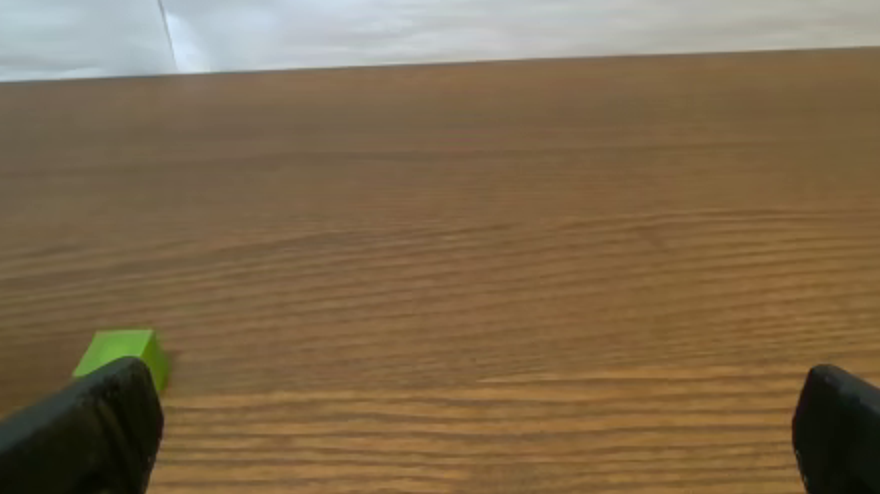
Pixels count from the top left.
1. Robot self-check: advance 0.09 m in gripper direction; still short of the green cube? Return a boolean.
True
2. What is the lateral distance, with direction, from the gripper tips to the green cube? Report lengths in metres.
My estimate is 0.169 m left.
